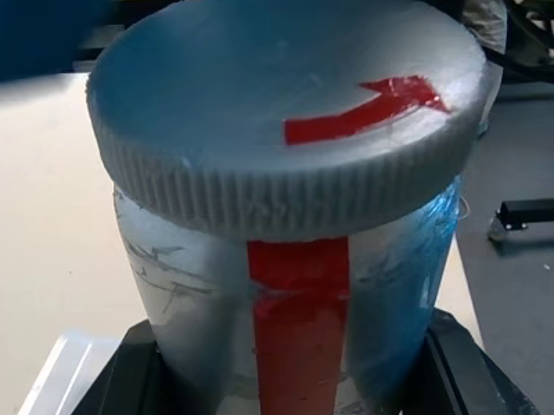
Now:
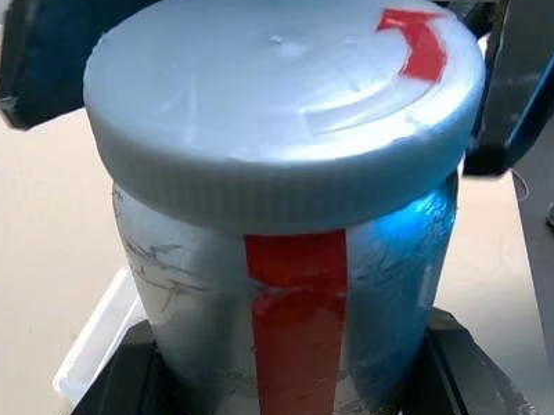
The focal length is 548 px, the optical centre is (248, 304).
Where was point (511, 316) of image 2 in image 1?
hidden
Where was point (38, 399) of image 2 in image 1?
out of view
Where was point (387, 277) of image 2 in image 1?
on the gripper
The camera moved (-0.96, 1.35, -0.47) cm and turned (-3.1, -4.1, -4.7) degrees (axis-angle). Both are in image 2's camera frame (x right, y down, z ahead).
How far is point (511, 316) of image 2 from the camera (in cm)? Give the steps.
In image 1: hidden, so can't triangulate
Estimated depth ≈ 31.9 cm
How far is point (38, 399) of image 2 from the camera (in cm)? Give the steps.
In image 1: out of view, so can't triangulate
Estimated depth ≈ 28.7 cm
